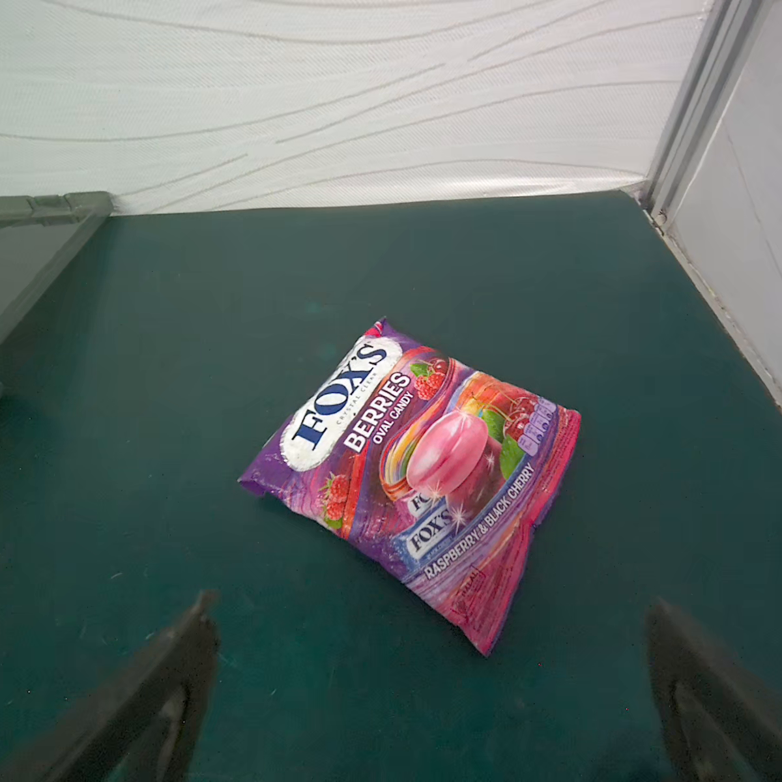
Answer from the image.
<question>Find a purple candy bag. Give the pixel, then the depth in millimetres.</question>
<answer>414,474, 225 millimetres</answer>
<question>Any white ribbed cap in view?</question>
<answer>no</answer>
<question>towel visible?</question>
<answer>no</answer>
